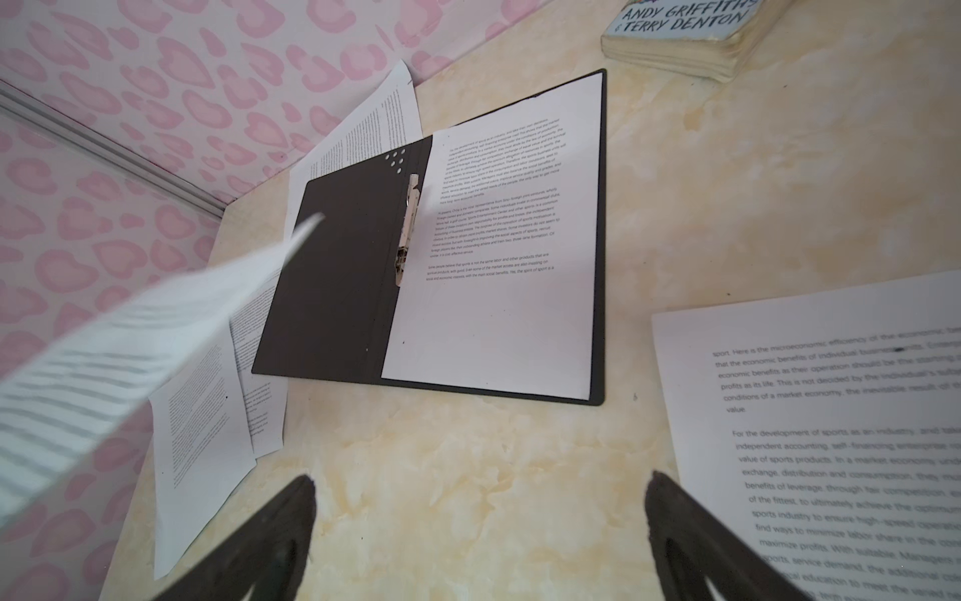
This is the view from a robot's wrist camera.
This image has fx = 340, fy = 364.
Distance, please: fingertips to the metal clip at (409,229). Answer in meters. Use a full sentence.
The separation between the fingertips and the metal clip at (409,229) measures 0.314m.
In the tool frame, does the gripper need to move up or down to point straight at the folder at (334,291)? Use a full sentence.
For pointing at the folder at (334,291), the required vertical shift in the end effector's frame is down.
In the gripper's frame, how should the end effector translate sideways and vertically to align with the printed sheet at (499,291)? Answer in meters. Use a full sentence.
To line the gripper up with the printed sheet at (499,291) in its own frame, it should move 0.024m to the right and 0.045m down.
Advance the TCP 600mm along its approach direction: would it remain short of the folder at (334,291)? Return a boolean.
False
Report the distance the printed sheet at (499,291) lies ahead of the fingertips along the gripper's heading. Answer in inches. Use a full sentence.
In the gripper's forward direction, the gap from the tips to the printed sheet at (499,291) measures 8.6in.
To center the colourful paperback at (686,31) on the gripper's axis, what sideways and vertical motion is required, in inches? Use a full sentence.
Aligning the claw with the colourful paperback at (686,31) in the tool frame takes 6.7in to the right and 5.8in up.
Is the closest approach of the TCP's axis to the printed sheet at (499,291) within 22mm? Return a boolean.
False
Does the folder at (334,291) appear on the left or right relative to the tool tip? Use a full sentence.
The side of the gripper that the folder at (334,291) is on is the left.
